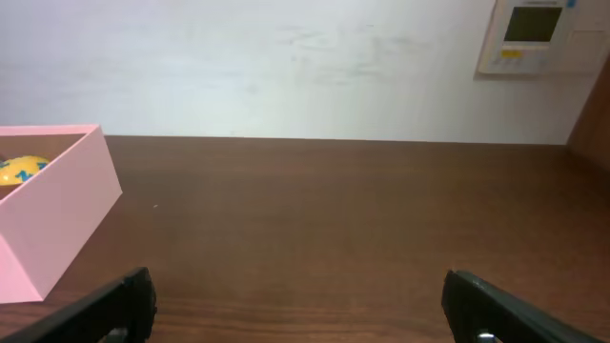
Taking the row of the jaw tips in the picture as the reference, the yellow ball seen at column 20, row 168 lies above it.
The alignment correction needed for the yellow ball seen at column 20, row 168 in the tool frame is 33.5 centimetres left and 7.7 centimetres down.
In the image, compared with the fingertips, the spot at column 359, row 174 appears higher.
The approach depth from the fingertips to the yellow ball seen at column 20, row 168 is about 25.6 centimetres.
